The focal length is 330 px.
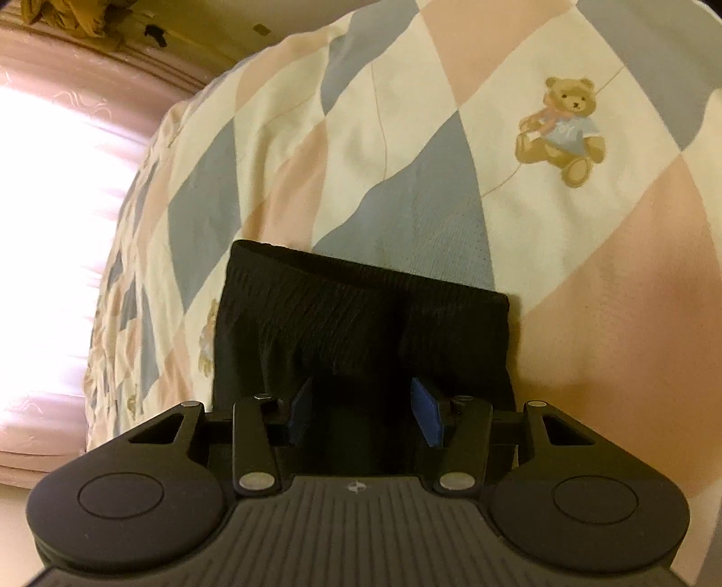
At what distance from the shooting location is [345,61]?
275 millimetres

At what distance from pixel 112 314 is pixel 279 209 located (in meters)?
0.733

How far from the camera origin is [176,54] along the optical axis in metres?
1.204

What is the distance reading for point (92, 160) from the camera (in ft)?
3.793

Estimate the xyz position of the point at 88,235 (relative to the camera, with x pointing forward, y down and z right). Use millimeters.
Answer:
(1268, -353, -1346)

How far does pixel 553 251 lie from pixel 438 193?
77 millimetres

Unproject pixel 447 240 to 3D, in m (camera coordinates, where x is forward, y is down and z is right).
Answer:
(0.177, -0.035, 0.048)

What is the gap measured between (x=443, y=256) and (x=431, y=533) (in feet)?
0.494

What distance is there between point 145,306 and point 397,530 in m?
0.528

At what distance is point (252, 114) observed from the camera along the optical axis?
323 mm

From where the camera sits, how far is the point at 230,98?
34.7 cm

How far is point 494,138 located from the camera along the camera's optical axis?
16.7 cm

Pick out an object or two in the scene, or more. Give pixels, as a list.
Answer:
- brightly lit pink curtain [54,225]

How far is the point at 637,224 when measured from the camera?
0.366 feet

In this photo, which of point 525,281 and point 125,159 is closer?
point 525,281

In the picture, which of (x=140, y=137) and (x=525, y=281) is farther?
(x=140, y=137)

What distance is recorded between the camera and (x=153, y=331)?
1.430 feet
